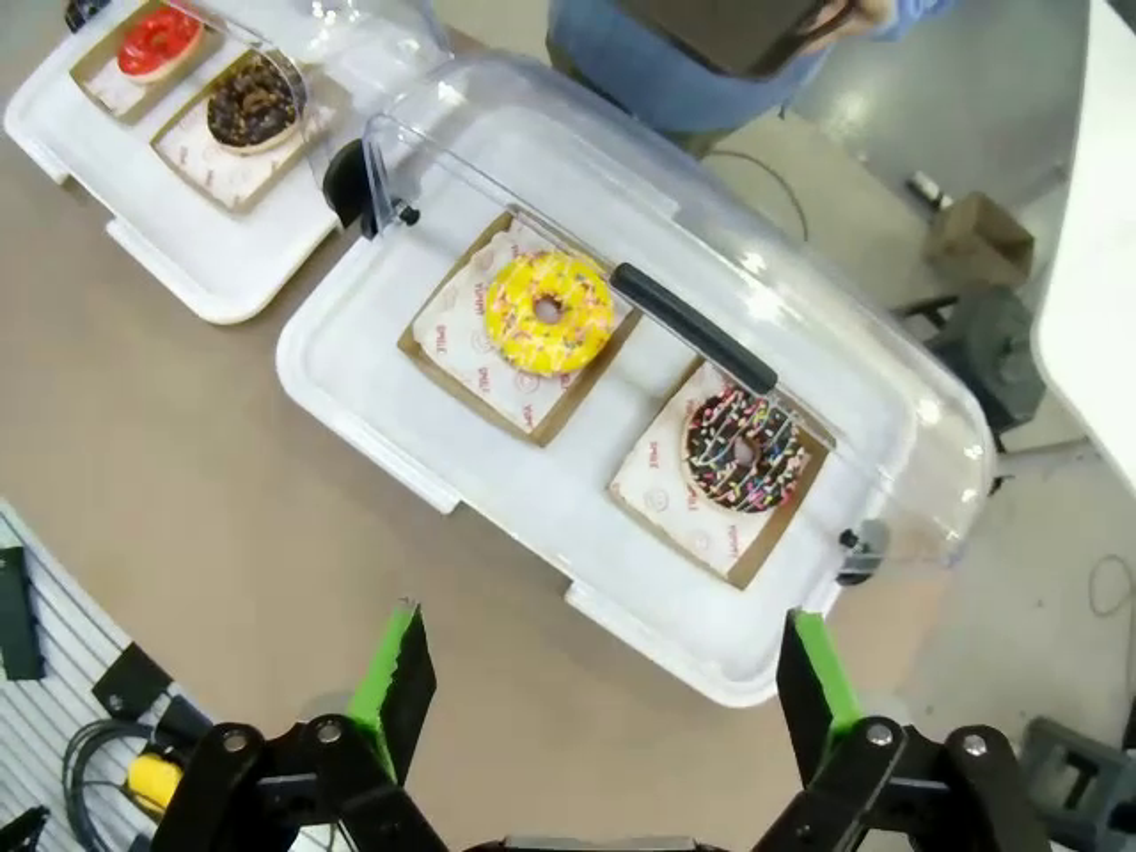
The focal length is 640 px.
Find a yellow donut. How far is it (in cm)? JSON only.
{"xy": [551, 311], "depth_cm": 47.7}
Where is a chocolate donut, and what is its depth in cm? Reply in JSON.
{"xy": [742, 453], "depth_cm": 46.1}
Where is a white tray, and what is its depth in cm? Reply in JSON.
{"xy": [707, 631], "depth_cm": 46.9}
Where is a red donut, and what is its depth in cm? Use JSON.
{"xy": [160, 43], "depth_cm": 43.8}
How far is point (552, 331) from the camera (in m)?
0.45
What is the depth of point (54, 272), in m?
0.43
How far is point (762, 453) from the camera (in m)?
0.46
